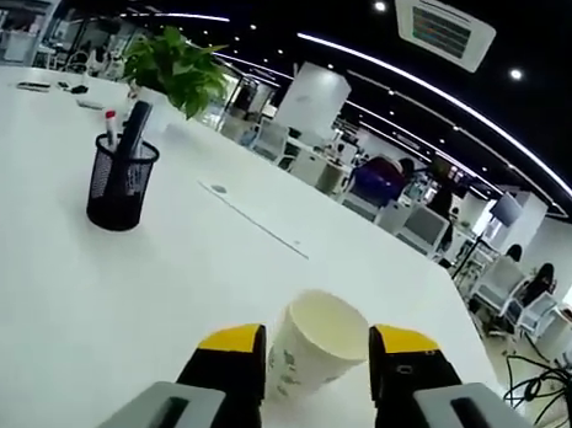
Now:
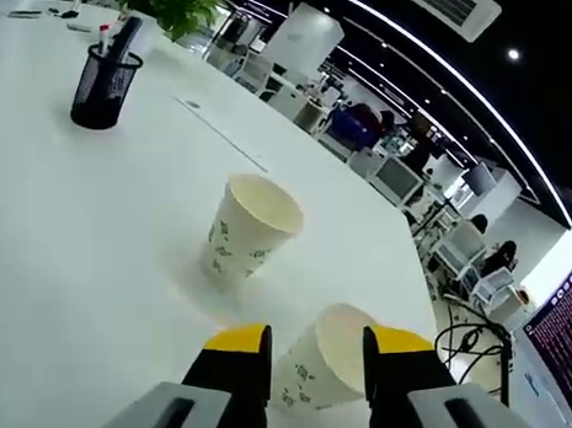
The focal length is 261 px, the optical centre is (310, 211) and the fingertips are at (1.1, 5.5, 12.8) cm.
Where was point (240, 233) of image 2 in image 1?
[307, 364]
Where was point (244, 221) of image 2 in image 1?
[309, 355]
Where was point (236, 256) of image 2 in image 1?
[304, 385]
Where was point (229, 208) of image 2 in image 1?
[292, 337]
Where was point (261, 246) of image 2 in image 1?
[329, 375]
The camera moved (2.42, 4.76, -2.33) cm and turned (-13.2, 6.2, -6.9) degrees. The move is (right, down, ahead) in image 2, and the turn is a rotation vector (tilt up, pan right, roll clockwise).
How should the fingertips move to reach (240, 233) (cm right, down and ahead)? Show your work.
Same point in image 1: (307, 364)
Lens distortion: too large to triangulate
Depth ≈ 19.4 cm
Right of the camera ≈ -5.4 cm
Down from the camera ≈ 1.7 cm
From the fingertips = (right, down, depth) − fingertips = (-5.4, 1.7, 19.4) − (1.1, 5.5, 12.8) = (-6.5, -3.8, 6.6) cm
If I closed now, would that point be between the fingertips? no
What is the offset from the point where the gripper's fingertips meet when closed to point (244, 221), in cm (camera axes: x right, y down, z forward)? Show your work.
Same point in image 1: (309, 355)
Lens distortion: too large to triangulate
Depth ≈ 18.9 cm
Right of the camera = (x − centre x) × depth ÷ focal length = (244 − 310) × 18.9 ÷ 261 = -4.8 cm
Down from the camera = (y − centre y) × depth ÷ focal length = (221 − 211) × 18.9 ÷ 261 = 0.7 cm
From the fingertips = (right, down, depth) − fingertips = (-4.8, 0.7, 18.9) − (1.1, 5.5, 12.8) = (-5.9, -4.8, 6.1) cm
If I closed now, would that point be between the fingertips? no
